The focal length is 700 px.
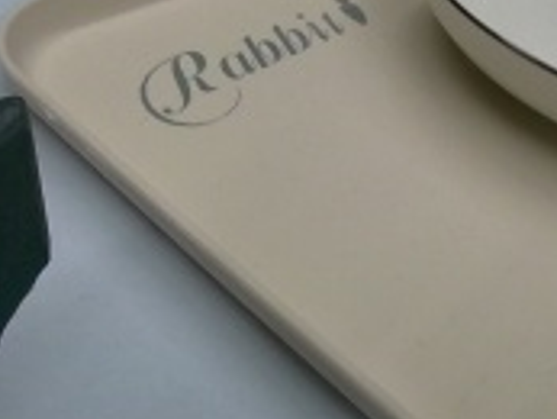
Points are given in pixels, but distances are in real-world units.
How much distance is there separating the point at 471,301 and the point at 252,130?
7.5 cm

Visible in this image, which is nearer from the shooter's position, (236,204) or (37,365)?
(37,365)

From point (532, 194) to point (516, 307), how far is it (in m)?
0.043

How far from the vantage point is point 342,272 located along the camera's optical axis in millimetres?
159

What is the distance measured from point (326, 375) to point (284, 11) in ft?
0.489

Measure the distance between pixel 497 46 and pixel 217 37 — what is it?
89 millimetres

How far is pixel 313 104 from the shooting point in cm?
20.5

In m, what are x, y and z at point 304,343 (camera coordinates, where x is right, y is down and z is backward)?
(0.005, 0.025, -0.137)

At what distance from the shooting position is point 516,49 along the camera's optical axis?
18.5 cm

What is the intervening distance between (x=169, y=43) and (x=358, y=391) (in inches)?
5.19

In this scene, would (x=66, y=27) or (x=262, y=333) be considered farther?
(x=66, y=27)

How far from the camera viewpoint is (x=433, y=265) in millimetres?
163

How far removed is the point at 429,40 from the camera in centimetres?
24.3

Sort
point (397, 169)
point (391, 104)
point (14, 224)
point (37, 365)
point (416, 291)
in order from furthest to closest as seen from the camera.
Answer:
point (391, 104)
point (397, 169)
point (416, 291)
point (37, 365)
point (14, 224)

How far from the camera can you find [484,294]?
15.9 cm

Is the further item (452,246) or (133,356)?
(452,246)

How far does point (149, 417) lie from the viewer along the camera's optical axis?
13.1cm

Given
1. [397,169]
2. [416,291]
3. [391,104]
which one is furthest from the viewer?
[391,104]

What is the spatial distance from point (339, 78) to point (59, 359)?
4.79 inches

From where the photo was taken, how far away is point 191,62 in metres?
0.212

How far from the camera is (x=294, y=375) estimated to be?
0.462 feet

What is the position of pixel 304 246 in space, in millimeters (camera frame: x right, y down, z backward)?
(6, 8, -163)

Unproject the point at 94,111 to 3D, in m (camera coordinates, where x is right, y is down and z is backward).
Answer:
(-0.049, -0.027, -0.190)
